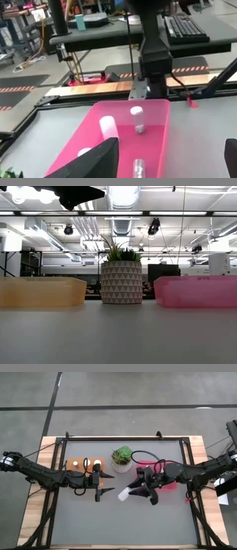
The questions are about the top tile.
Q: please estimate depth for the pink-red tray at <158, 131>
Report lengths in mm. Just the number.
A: 516
